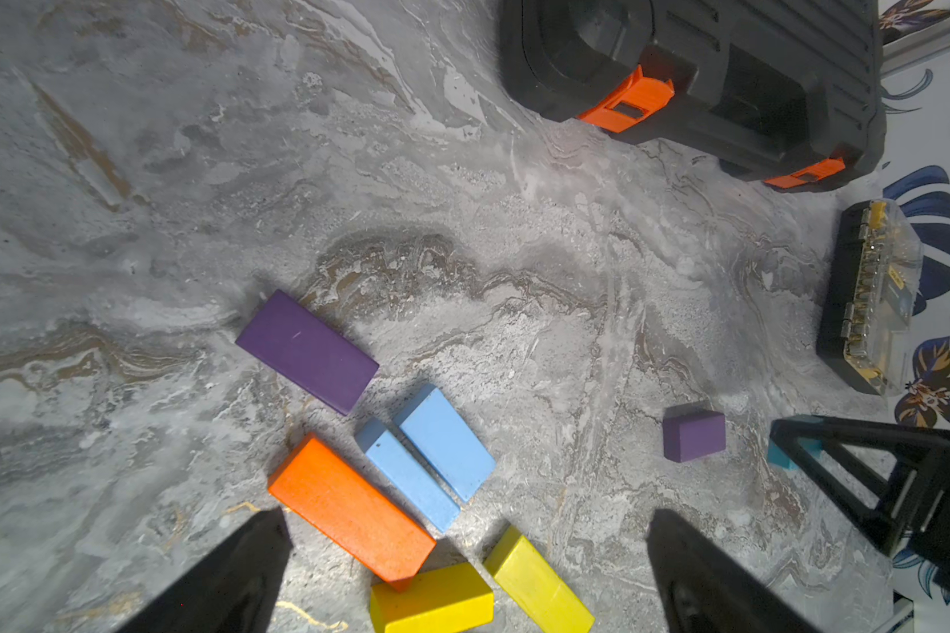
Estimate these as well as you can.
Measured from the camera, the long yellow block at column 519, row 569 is 23.3cm away.
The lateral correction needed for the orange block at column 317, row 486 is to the left.
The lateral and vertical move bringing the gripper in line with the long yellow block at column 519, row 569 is 3.2cm right and 14.5cm down.
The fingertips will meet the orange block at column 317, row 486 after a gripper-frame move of 7.1cm left, 6.1cm down and 6.6cm forward.
